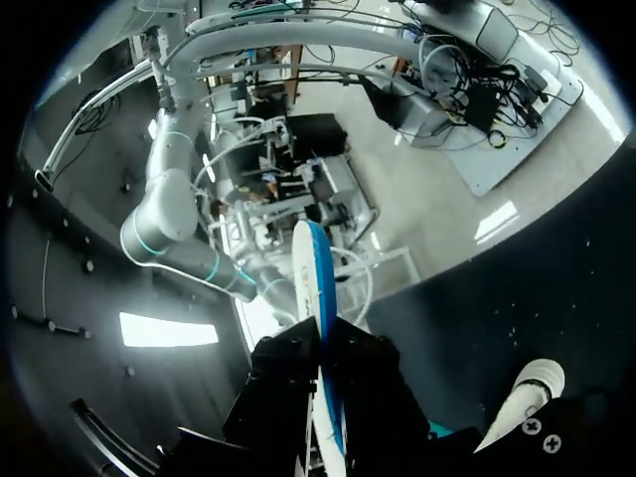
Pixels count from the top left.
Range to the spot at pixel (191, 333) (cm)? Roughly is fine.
232 cm.

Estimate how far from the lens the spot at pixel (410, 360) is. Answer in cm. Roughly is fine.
43 cm.

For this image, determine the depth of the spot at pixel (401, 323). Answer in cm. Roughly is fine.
45 cm.

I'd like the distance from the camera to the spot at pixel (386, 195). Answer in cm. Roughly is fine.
161 cm.

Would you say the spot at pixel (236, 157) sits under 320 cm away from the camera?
Yes.

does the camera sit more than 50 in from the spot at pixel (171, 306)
Yes.

